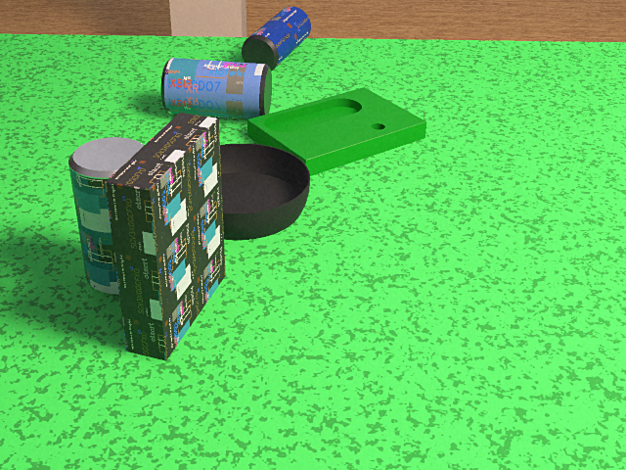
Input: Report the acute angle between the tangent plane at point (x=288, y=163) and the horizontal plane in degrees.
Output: 84
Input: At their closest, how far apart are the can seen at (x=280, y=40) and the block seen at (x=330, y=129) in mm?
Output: 128
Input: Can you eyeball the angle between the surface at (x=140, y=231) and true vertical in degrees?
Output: 0
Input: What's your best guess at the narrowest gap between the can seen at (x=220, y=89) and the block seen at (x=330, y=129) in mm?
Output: 8
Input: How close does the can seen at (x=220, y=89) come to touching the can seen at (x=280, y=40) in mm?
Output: 92
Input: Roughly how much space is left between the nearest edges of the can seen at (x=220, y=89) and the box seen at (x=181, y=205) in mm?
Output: 286
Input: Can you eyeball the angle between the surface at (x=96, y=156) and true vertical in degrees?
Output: 90
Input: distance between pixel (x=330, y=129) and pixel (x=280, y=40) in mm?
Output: 230
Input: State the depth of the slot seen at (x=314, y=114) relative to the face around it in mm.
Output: 11
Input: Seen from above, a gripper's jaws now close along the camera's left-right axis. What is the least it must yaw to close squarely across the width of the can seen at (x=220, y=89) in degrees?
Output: 84
